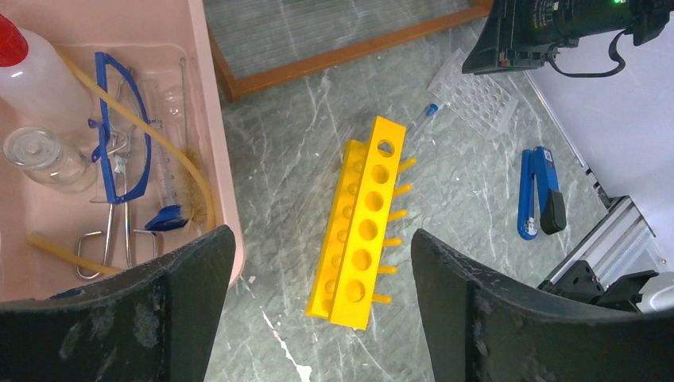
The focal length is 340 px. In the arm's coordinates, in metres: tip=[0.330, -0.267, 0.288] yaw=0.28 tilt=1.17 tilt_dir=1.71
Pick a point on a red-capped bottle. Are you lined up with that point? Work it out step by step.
Red-capped bottle: at (32, 76)
Going straight down, the gripper lands at: (254, 264)
Offset right in the picture ≈ -0.202 m
Offset up in the picture ≈ 0.140 m
Picture right, in the arm's axes = (cos(yaw), sin(yaw)) = (cos(0.28), sin(0.28)) = (0.961, 0.276)
Picture up, in the arm's axes = (-sin(yaw), cos(yaw)) = (-0.276, 0.961)
Move = offset right · picture right + offset up · picture up = -0.202 · (0.961, 0.276) + 0.140 · (-0.276, 0.961) = (-0.233, 0.079) m
Goal = tip + move = (0.330, -0.267) + (-0.233, 0.079) = (0.097, -0.188) m
Length of the move = √((-0.233)² + 0.079²) = 0.246 m
Lined up (within 0.02 m)? 0.246 ≥ 0.02, so no
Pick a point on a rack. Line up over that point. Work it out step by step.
Rack: at (366, 227)
Going straight down, the gripper lands at: (254, 264)
Offset right in the picture ≈ 0.104 m
Offset up in the picture ≈ 0.039 m
Picture right, in the arm's axes = (cos(yaw), sin(yaw)) = (cos(0.28), sin(0.28)) = (0.961, 0.276)
Picture up, in the arm's axes = (-sin(yaw), cos(yaw)) = (-0.276, 0.961)
Move = offset right · picture right + offset up · picture up = 0.104 · (0.961, 0.276) + 0.039 · (-0.276, 0.961) = (0.089, 0.066) m
Goal = tip + move = (0.330, -0.267) + (0.089, 0.066) = (0.419, -0.201) m
Length of the move = √(0.089² + 0.066²) = 0.111 m
Lined up already (within 0.02 m)? 0.111 ≥ 0.02, so no
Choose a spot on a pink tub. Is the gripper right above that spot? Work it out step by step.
Pink tub: at (222, 158)
Going straight down, the gripper lands at: (254, 264)
Offset right in the picture ≈ -0.046 m
Offset up in the picture ≈ 0.075 m
Picture right, in the arm's axes = (cos(yaw), sin(yaw)) = (cos(0.28), sin(0.28)) = (0.961, 0.276)
Picture up, in the arm's axes = (-sin(yaw), cos(yaw)) = (-0.276, 0.961)
Move = offset right · picture right + offset up · picture up = -0.046 · (0.961, 0.276) + 0.075 · (-0.276, 0.961) = (-0.065, 0.059) m
Goal = tip + move = (0.330, -0.267) + (-0.065, 0.059) = (0.265, -0.208) m
Length of the move = √((-0.065)² + 0.059²) = 0.088 m
Lined up (within 0.02 m)? 0.088 ≥ 0.02, so no
